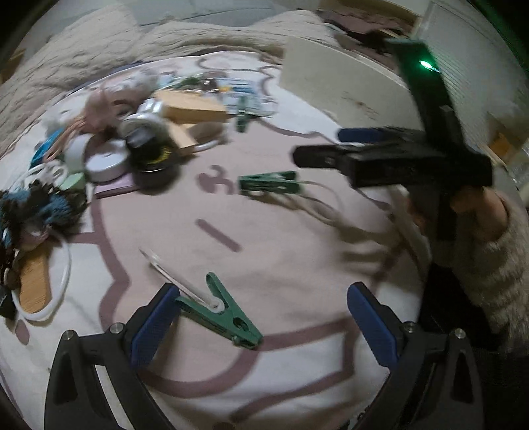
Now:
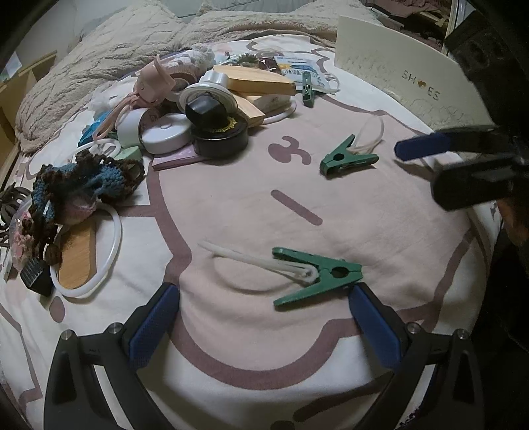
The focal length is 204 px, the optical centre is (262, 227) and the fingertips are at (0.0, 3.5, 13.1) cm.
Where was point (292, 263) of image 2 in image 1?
[208, 293]
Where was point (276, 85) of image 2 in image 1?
[209, 114]
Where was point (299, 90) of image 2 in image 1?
[235, 114]
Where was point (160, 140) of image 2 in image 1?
[101, 169]
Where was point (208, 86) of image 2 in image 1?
[144, 118]
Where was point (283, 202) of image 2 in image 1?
[206, 231]
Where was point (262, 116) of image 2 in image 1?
[194, 145]
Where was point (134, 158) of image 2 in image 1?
[79, 187]
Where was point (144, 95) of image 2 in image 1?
[90, 120]
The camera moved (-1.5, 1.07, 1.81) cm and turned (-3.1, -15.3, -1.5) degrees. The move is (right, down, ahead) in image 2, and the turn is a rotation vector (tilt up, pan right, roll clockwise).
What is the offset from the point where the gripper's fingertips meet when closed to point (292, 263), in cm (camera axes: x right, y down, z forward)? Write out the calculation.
Same point in image 1: (208, 293)
Lens distortion: too large to triangulate
Estimated depth ≈ 10.9 cm
Right of the camera = (x - centre x) × depth / focal length = (292 - 262) × 10.9 / 204 = 1.6 cm
Down from the camera = (y - centre y) × depth / focal length = (263 - 227) × 10.9 / 204 = 1.9 cm
Offset = (right, down, depth) - fingertips = (1.6, 1.9, 10.9) - (0.0, 3.5, 13.1) = (1.6, -1.6, -2.2) cm
Between the fingers? no
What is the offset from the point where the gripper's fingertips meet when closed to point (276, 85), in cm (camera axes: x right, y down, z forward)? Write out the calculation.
Same point in image 1: (209, 114)
Lens distortion: too large to triangulate
Estimated depth ≈ 15.9 cm
Right of the camera ≈ 1.3 cm
Down from the camera ≈ -13.4 cm
Offset = (right, down, depth) - fingertips = (1.3, -13.4, 15.9) - (0.0, 3.5, 13.1) = (1.3, -16.9, 2.8) cm
Between the fingers? no
